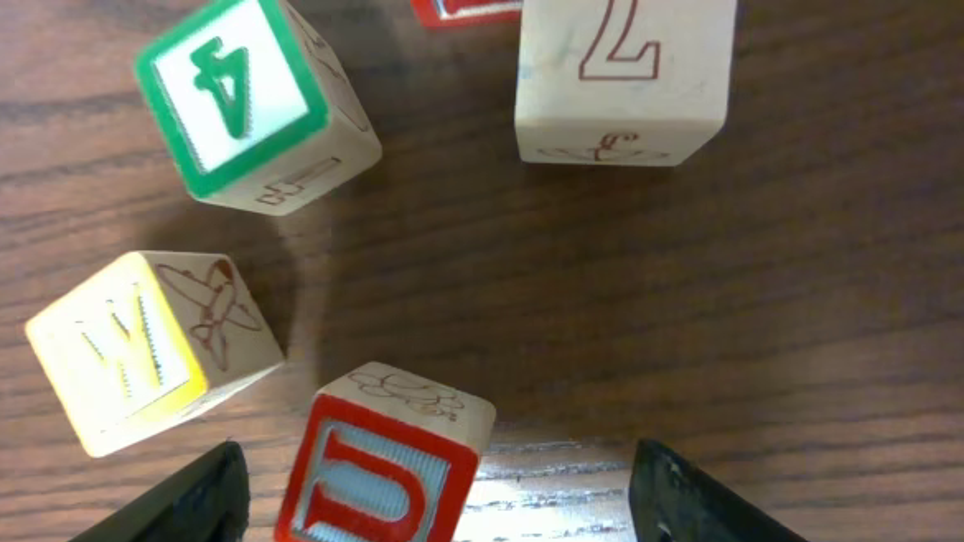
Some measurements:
> Am I, at my fingertips, closer than 3 centimeters to the red-lettered block located at <397, 430>?
yes
